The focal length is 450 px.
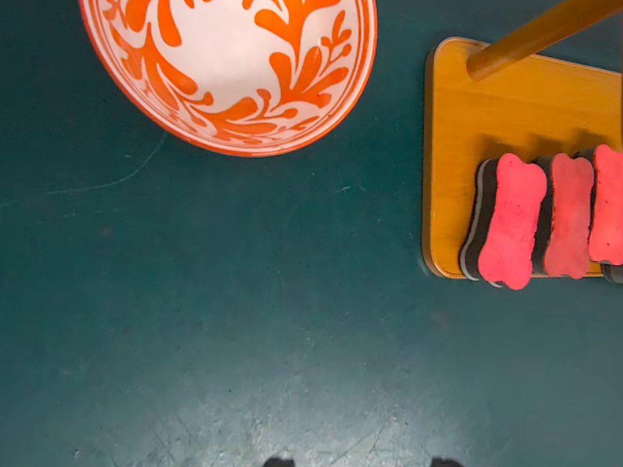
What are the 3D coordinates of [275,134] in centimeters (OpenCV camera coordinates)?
(-1.5, -4.1, 20.4)

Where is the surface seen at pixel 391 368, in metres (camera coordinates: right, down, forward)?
(0.047, 0.073, 0.260)

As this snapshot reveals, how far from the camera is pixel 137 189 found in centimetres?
22.5

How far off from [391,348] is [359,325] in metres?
0.024

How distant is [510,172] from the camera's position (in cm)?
25.1

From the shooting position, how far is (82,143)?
219 mm

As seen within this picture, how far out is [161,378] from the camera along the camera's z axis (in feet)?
0.747

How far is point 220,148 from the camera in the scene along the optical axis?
0.176 metres

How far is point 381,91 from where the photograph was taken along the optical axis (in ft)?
0.853

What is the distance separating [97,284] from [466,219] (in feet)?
0.647

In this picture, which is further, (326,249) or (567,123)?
(567,123)

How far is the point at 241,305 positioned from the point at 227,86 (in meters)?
0.101

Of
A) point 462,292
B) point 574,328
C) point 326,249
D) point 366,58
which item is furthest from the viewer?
point 574,328

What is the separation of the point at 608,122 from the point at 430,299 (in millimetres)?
178

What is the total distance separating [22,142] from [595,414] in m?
0.372

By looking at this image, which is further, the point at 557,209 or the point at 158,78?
the point at 557,209

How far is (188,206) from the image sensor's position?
23.1 centimetres

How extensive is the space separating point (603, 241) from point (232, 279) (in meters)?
0.225

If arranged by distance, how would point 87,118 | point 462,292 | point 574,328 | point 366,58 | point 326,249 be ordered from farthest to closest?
point 574,328 → point 462,292 → point 326,249 → point 87,118 → point 366,58

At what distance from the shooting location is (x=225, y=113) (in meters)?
0.216

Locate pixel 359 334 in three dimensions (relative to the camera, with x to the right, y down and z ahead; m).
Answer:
(0.028, 0.053, 0.255)

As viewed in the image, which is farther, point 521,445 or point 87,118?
point 521,445

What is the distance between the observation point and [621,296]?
12.19 inches
